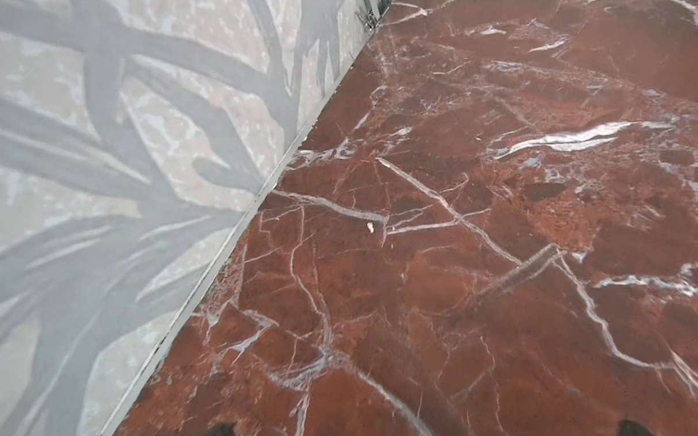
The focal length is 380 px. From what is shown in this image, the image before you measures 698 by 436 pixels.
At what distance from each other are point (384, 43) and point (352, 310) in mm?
273

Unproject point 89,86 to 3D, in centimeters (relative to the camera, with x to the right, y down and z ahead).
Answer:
(-15.8, -7.7, 28.3)

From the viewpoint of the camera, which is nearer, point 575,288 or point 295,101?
point 575,288

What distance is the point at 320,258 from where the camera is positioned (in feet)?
0.904

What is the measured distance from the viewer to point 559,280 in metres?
0.205

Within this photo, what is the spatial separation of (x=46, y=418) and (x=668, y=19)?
0.545 meters

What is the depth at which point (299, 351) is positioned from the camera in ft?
0.794

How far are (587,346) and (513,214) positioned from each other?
0.089 metres

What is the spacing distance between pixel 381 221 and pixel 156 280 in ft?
0.615

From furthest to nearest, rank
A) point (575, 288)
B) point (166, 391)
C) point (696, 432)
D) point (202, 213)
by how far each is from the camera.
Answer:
point (202, 213), point (166, 391), point (575, 288), point (696, 432)

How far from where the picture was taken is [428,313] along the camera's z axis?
0.736ft

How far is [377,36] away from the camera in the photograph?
41.1 cm

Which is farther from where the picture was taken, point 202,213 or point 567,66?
point 202,213

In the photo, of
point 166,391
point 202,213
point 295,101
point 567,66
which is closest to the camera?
point 166,391

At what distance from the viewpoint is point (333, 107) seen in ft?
1.201

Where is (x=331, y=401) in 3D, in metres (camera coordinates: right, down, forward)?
(-0.007, 0.095, 0.217)

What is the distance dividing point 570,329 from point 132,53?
32.7cm

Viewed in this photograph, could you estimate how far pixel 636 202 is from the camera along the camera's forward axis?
0.213m

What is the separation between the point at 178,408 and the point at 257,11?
30.7cm

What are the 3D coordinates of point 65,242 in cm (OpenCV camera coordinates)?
(-17.5, 1.5, 28.7)

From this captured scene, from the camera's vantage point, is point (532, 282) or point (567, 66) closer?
point (532, 282)

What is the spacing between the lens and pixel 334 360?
0.230 m

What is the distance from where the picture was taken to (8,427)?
278mm
